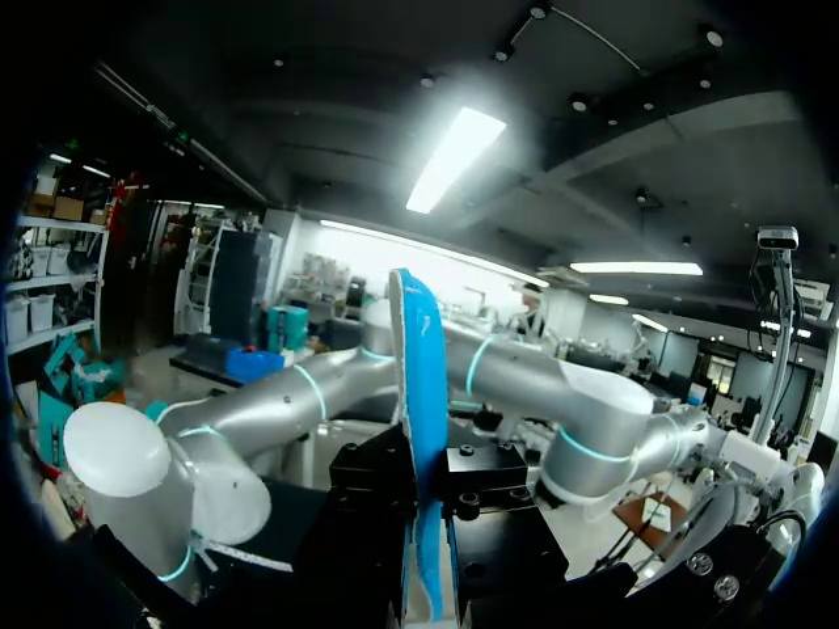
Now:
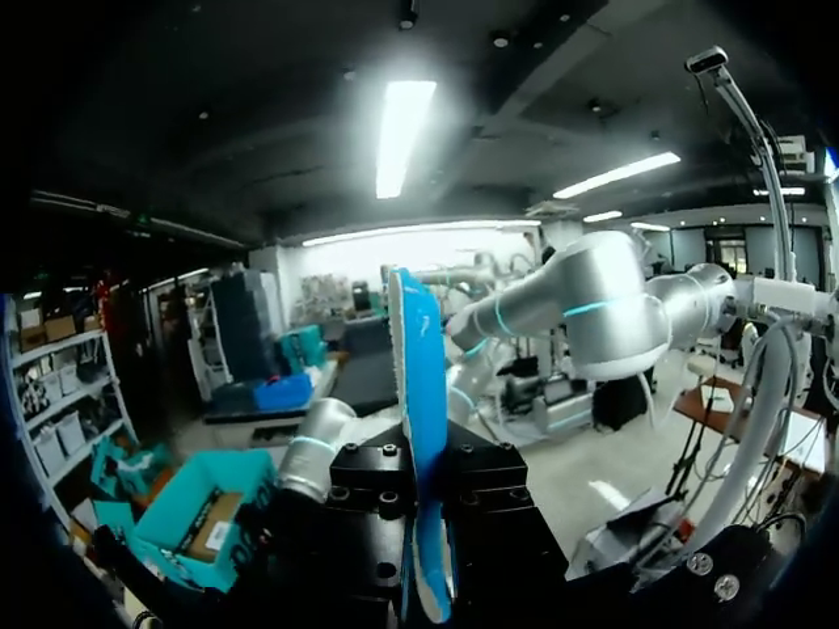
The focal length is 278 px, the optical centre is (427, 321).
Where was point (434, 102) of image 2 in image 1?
[497, 141]
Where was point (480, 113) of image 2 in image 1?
[533, 166]
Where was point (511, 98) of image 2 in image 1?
[567, 163]
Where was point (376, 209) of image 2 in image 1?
[402, 216]
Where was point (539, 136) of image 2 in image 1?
[579, 206]
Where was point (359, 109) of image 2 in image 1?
[424, 118]
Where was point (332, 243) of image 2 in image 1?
[348, 232]
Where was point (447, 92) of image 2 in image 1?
[512, 135]
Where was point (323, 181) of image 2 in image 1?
[361, 170]
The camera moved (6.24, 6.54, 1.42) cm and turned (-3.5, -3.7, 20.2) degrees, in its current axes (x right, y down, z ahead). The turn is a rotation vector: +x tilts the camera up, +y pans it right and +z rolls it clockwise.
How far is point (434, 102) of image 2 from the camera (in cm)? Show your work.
Same point in image 1: (497, 141)
Lens distortion: too large to triangulate
Depth by eye ≈ 201.7 cm
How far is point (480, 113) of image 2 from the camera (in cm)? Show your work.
Same point in image 1: (533, 166)
Lens distortion: too large to triangulate
Depth by eye ≈ 217.4 cm
